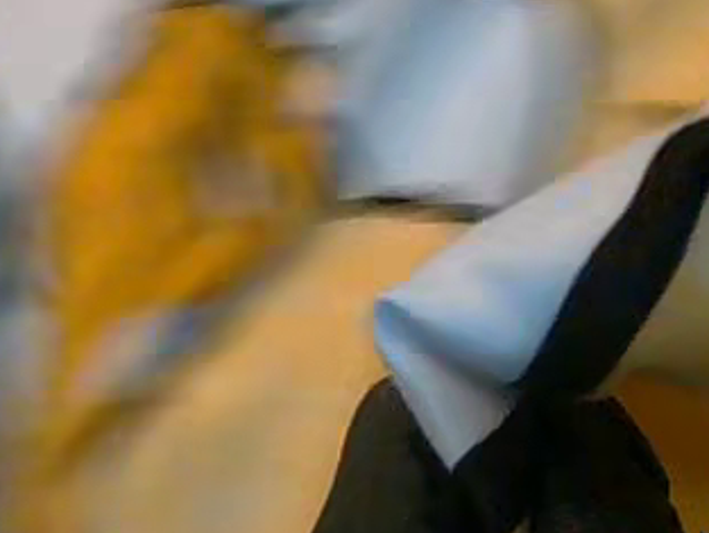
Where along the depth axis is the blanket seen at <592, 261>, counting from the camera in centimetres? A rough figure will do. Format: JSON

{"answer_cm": 7}

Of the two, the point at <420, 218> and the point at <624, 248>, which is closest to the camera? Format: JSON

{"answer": "point at <624, 248>"}

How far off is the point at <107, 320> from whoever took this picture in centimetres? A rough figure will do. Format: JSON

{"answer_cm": 21}

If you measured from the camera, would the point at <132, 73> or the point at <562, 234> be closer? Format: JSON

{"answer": "point at <562, 234>"}

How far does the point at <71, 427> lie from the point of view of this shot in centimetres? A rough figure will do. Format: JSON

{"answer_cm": 20}

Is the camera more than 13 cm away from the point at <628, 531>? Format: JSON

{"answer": false}

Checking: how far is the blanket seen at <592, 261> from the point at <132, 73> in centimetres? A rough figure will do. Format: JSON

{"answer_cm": 20}

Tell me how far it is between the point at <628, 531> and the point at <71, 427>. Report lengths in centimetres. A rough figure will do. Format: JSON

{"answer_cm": 16}

